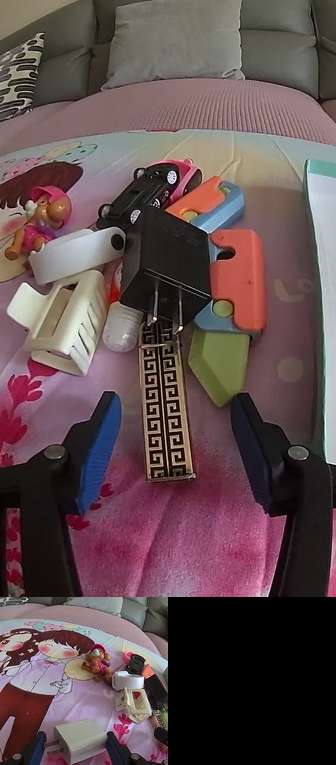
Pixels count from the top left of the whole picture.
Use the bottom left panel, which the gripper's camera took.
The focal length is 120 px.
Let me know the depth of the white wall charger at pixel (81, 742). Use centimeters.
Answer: I'd say 9.1 centimeters.
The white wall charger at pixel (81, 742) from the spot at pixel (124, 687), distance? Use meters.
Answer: Roughly 0.115 meters.
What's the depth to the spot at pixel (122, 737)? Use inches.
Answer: Somewhere near 5.5 inches.
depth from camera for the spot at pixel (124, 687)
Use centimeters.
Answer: It's about 17.6 centimeters away.
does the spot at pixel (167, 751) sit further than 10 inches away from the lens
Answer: No.
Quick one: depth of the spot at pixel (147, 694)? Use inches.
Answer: It's about 7.6 inches away.
